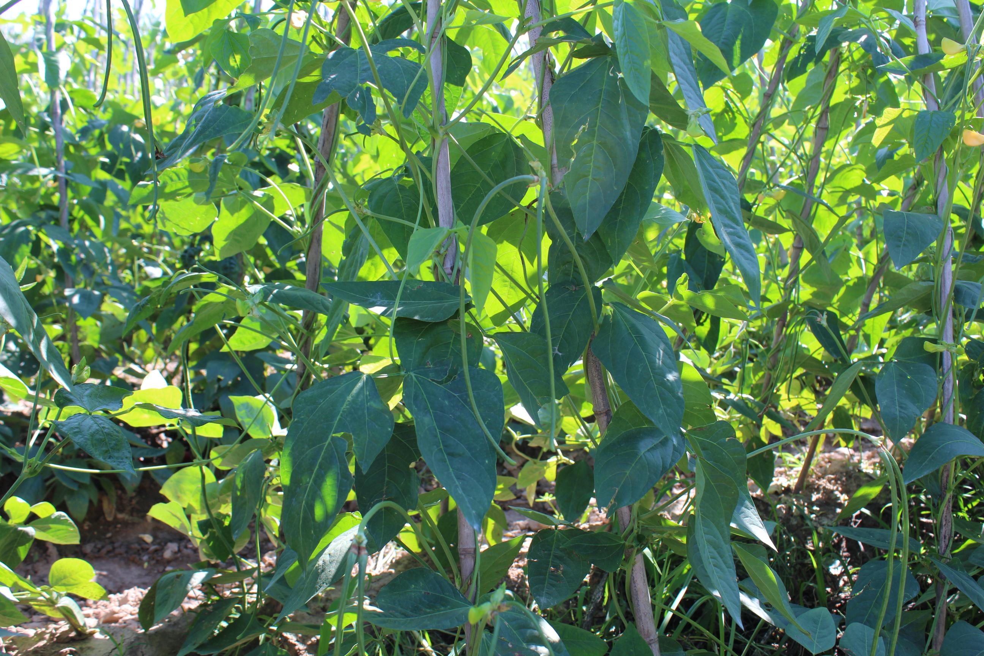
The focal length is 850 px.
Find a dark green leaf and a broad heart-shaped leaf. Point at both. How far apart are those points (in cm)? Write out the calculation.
Dark green leaf: at (328, 453), depth ≈ 54.5 cm
Broad heart-shaped leaf: at (716, 513), depth ≈ 61.1 cm
Gap across the image ≈ 27.2 cm
Depth gap = 61.1 − 54.5 = 6.6 cm
Distance = √(gap across the image² + depth gap²) = √(27.2² + 6.6²) = 28.0 cm
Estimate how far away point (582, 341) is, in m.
0.623
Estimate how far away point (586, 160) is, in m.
0.569
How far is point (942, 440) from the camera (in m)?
0.717
